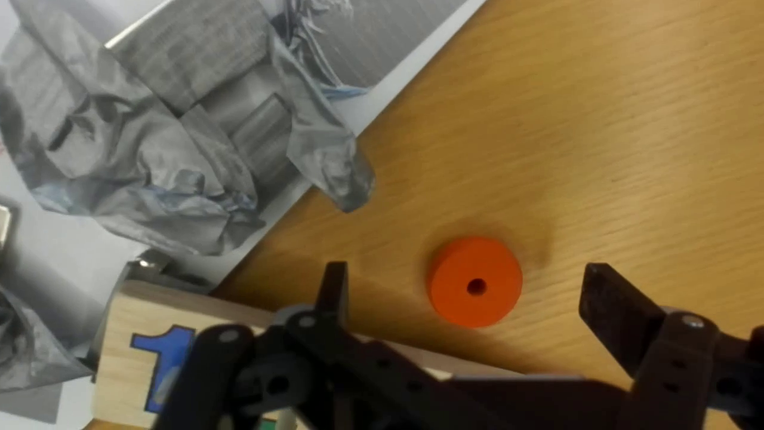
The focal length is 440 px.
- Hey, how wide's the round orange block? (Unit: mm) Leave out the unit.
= 36
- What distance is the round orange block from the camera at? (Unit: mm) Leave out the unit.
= 166
